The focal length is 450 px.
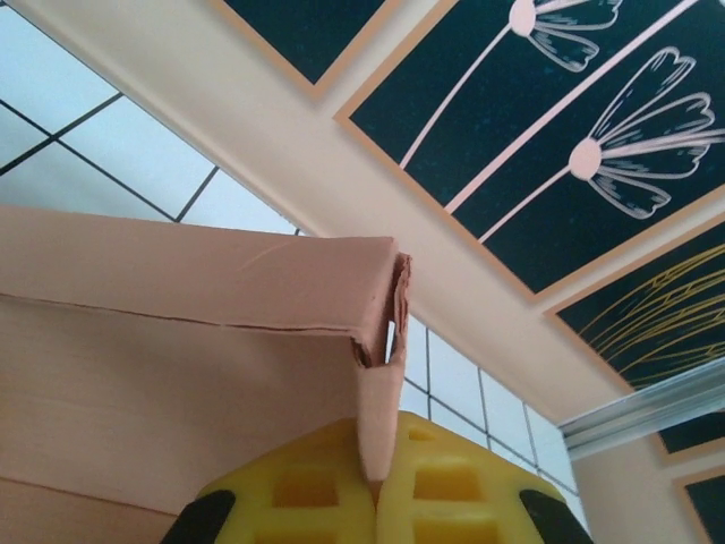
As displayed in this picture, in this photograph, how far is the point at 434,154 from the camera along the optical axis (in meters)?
0.445

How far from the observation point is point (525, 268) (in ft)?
1.711

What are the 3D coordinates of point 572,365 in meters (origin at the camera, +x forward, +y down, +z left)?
(0.615, 0.123, -0.291)

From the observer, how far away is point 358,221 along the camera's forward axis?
0.497 meters

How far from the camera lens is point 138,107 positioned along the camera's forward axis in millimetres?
399

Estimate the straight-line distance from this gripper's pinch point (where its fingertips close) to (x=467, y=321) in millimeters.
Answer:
501

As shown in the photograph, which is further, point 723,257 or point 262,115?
point 723,257

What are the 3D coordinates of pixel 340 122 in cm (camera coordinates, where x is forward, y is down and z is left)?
(43.2, -14.9, 2.1)

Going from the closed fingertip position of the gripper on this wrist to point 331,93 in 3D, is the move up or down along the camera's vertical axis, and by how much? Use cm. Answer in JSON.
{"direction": "up", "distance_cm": 20.5}

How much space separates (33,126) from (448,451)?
36.8cm

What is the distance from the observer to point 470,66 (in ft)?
1.286

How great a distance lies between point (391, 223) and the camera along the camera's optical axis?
0.496 metres

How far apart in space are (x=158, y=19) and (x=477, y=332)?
0.485m

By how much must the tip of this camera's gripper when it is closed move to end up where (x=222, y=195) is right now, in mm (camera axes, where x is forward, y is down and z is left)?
(322, -110, 132)

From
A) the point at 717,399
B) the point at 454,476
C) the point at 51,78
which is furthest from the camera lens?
the point at 717,399

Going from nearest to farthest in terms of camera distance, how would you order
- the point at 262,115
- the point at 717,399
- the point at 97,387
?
the point at 97,387 < the point at 262,115 < the point at 717,399

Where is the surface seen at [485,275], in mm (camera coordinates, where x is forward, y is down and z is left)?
(532, -1, -146)

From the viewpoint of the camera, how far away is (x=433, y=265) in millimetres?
526

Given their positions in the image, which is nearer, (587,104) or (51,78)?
(51,78)

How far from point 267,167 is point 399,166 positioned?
0.136 metres

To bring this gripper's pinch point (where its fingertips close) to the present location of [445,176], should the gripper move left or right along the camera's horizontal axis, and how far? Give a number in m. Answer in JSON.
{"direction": "right", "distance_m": 0.084}

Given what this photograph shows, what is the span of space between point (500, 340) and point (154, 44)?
51.0 centimetres

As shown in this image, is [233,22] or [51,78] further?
[233,22]

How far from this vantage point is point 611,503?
60.8 centimetres

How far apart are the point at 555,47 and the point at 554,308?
0.305 m

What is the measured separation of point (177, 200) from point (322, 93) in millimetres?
165

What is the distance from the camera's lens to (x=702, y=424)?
58.9 cm
